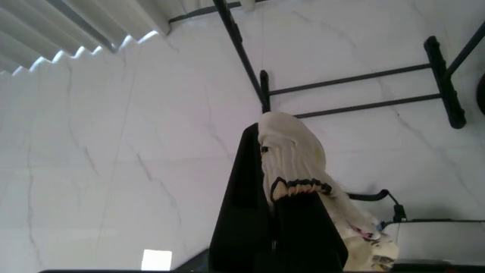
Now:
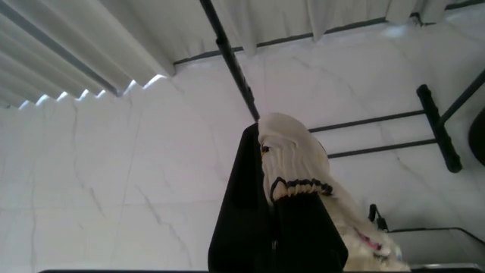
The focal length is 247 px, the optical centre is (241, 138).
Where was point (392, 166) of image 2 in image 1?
[390, 122]
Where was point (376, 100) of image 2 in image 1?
[378, 55]
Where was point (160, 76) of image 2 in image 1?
[155, 33]
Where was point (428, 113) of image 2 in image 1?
[434, 67]
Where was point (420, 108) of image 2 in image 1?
[426, 61]
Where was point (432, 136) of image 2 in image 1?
[436, 91]
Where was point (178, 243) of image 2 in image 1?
[168, 198]
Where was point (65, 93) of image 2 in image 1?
[61, 52]
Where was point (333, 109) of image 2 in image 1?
[331, 65]
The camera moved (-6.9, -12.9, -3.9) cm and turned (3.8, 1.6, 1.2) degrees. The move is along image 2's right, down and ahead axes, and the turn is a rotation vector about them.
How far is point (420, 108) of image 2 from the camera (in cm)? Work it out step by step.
Same point in image 1: (426, 61)
Lens distortion: small
With the camera's turn undone = (426, 61) rotated by (-3.8, -1.6, -1.2) degrees = (411, 76)
Disparity in y = 76 − 108 = -32 px
Pixels from centre = 76 − 138 = -62 px
Depth = (focal length × move down − pixels from centre × move ahead) ÷ disparity = (247 × (-12.9) − (-62) × (-3.9)) ÷ (-32) = (-3186.3 − 241.8) ÷ (-32) = -3428.1 ÷ (-32) = 107.1 cm
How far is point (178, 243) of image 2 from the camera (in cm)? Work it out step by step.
Same point in image 1: (168, 198)
Lens distortion: small
With the camera's turn undone = (168, 198) rotated by (-3.8, -1.6, -1.2) degrees = (160, 218)
Disparity in y = 218 − 243 = -25 px
Pixels from centre = 218 − 138 = 80 px
Depth = (focal length × move down − pixels from centre × move ahead) ÷ disparity = (247 × (-12.9) − 80 × (-3.9)) ÷ (-25) = (-3186.3 − (-312)) ÷ (-25) = -2874.3 ÷ (-25) = 115.0 cm
